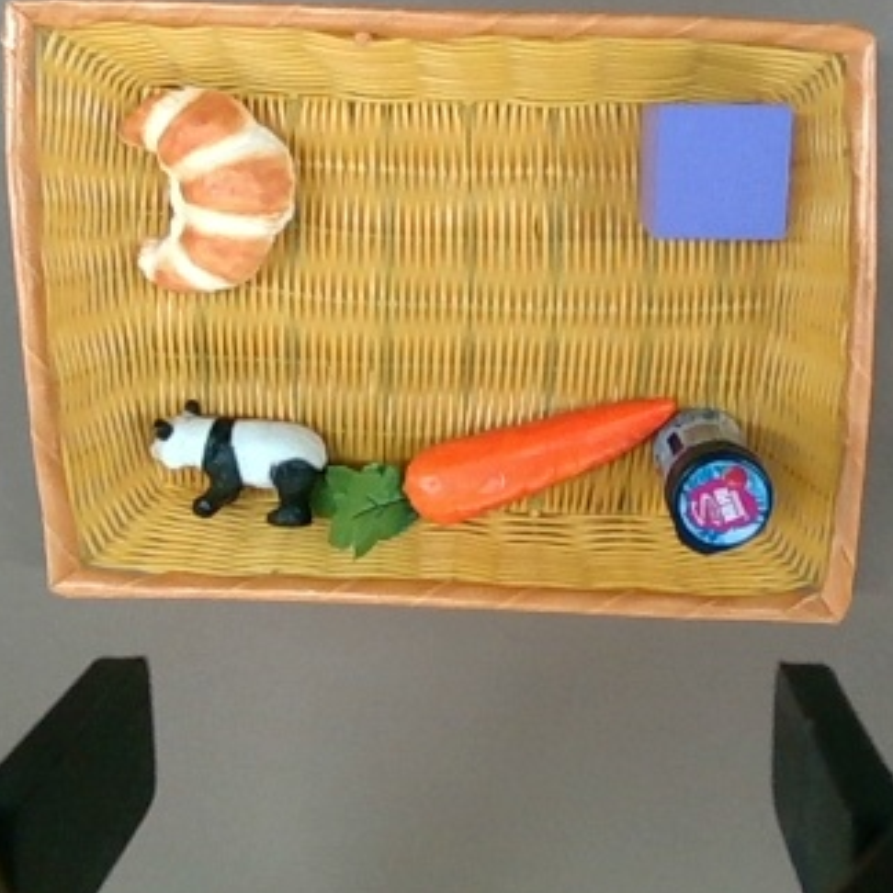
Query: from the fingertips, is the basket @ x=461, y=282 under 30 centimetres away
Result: No.
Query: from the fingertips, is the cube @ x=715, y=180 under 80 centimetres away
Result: Yes.
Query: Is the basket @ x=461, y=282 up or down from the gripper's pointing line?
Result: Up.
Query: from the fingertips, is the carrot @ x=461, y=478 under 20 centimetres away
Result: No.
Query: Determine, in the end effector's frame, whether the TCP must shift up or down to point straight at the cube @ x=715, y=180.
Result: Up.
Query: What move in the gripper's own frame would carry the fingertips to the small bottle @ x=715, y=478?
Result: Right 9.3 centimetres, then down 3.5 centimetres, then forward 31.6 centimetres.
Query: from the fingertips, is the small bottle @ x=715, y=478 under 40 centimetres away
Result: Yes.
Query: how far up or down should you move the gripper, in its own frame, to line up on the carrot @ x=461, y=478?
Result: Down 4.8 centimetres.
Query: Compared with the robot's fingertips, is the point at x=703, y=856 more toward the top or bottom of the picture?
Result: Bottom.
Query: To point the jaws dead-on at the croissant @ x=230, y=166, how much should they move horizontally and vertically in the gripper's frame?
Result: Left 13.0 centimetres, then up 10.5 centimetres.
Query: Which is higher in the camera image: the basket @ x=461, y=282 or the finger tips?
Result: The basket @ x=461, y=282.
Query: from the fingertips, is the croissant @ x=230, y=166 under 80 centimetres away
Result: Yes.
